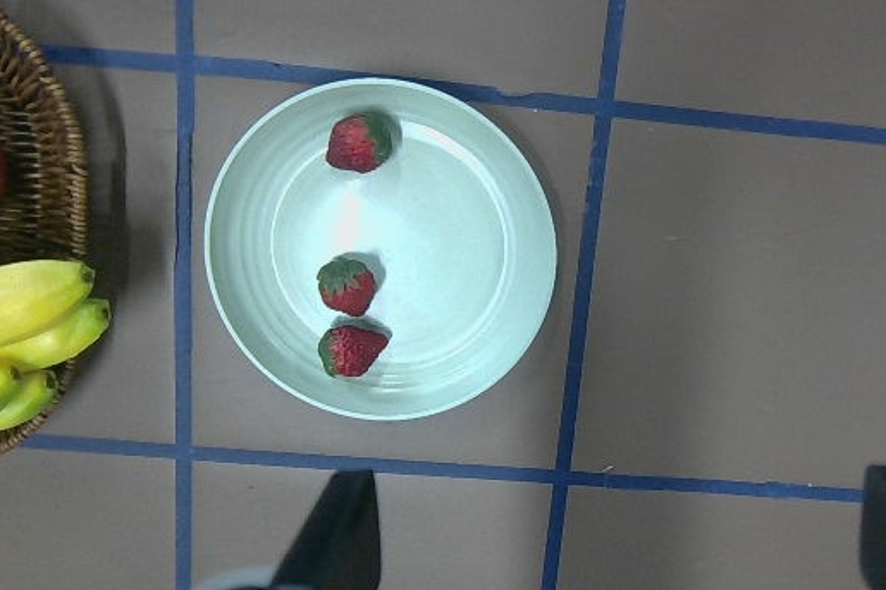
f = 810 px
How much more must the gripper move forward for its fingers to be level with the berries seen at column 348, row 284 (centimetres)?
29.8 centimeters
Which way is the plate seen at column 463, row 248, left or right of the gripper jaws?
Left
Which side would I find the berries seen at column 348, row 284 on relative to my fingers, left or right?
Left
After a 50 centimeters push forward along its pointing axis, is the end effector still shy of the plate seen at column 463, row 248? (yes/no)
No
